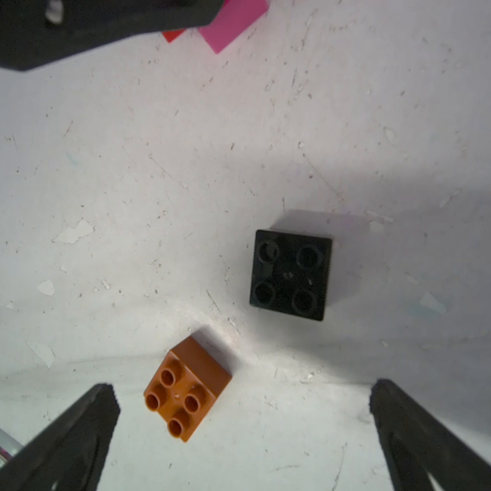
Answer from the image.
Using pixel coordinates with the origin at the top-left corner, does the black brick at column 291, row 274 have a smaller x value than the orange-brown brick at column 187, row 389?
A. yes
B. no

B. no

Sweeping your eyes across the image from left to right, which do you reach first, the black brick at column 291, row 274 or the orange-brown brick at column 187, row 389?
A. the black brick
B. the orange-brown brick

B. the orange-brown brick

